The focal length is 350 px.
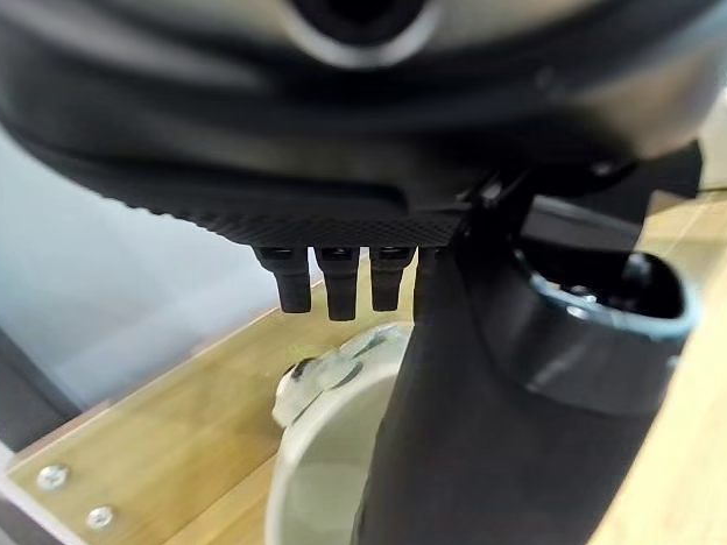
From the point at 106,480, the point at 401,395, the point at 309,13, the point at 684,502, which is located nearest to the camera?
the point at 309,13

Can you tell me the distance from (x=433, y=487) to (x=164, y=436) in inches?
5.87

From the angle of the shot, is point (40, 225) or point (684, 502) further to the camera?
point (40, 225)

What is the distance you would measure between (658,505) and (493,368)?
4.97 inches

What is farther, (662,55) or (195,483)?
(195,483)

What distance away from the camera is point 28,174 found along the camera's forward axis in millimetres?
167

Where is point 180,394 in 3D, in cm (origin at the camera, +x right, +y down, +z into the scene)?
(-8.6, 5.7, 16.7)

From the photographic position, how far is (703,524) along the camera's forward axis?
10.9cm

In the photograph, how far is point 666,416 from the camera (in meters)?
0.143

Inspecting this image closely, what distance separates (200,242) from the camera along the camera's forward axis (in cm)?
20.4

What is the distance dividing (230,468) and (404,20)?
21.1cm

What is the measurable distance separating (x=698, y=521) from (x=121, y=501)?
0.750ft

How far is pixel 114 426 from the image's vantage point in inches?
6.04

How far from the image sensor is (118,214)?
0.186m

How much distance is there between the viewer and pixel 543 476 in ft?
0.189

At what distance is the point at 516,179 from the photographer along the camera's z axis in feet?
0.183

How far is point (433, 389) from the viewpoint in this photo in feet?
0.208

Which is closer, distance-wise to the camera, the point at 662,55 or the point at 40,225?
the point at 662,55

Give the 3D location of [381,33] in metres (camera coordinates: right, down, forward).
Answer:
(0.002, -0.028, 0.041)

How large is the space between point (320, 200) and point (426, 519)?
0.068 m

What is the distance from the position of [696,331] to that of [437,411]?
19.6 centimetres

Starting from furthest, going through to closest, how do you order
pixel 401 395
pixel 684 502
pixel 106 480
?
pixel 106 480 → pixel 684 502 → pixel 401 395

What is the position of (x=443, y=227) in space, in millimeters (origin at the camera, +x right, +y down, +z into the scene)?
(17, -10, 74)
